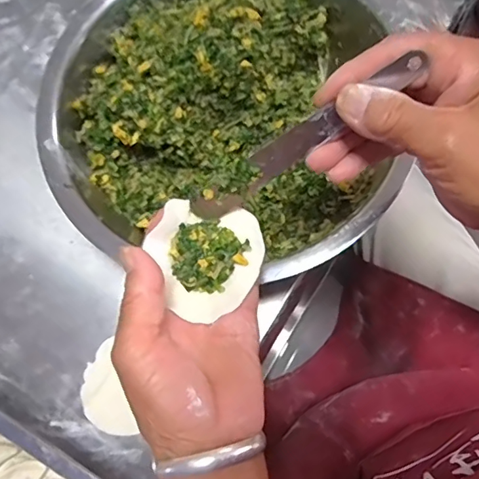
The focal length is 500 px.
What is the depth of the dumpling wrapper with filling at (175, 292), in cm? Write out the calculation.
Edges: (188, 201), (188, 322)
Physical size ≈ 7.4 cm
Apparent size = 322 - 201 = 121 px
Distance = focal length * physical size / apparent size = 500 * 7.4 / 121 = 30.6 cm
